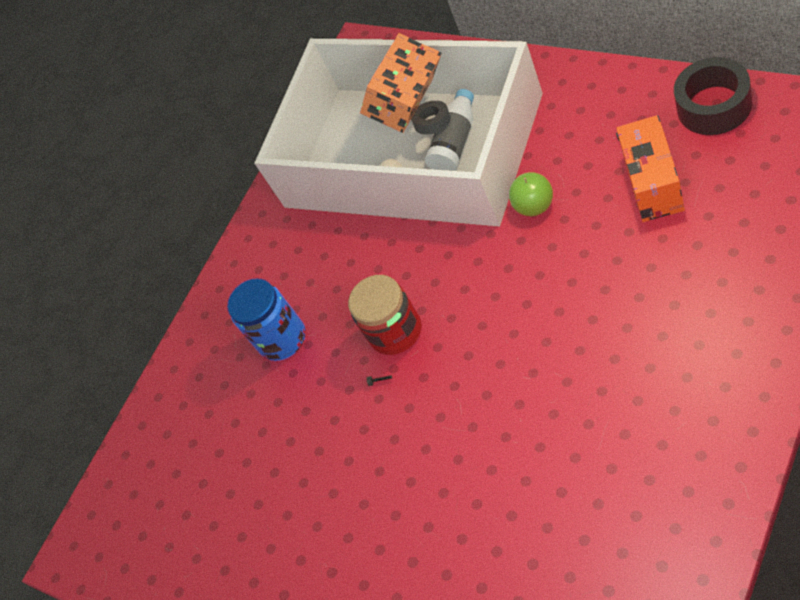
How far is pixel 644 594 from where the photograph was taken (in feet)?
4.441

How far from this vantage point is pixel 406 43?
176.8 centimetres

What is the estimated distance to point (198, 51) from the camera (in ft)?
10.526

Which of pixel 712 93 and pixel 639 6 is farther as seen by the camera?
pixel 639 6

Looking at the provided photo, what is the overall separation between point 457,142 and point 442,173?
5.67 inches

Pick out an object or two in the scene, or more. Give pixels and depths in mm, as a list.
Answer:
- bottle [452,134]: 1764 mm
- box [651,168]: 1583 mm

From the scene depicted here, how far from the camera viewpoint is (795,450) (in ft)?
4.596

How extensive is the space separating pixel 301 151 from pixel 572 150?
0.451m

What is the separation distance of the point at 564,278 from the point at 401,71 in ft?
1.355

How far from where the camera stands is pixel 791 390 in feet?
4.684

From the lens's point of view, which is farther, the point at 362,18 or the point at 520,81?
the point at 362,18

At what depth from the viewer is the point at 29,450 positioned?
2.646 metres

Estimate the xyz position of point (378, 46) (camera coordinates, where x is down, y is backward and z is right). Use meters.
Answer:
(-0.411, -1.825, -0.035)

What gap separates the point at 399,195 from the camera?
1719mm

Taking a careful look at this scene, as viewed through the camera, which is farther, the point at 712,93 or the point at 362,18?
the point at 362,18

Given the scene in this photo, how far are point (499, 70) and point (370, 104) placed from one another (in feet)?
0.719

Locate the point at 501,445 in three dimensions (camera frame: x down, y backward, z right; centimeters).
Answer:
(19.6, -151.6, 13.7)

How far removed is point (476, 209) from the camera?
1685 mm
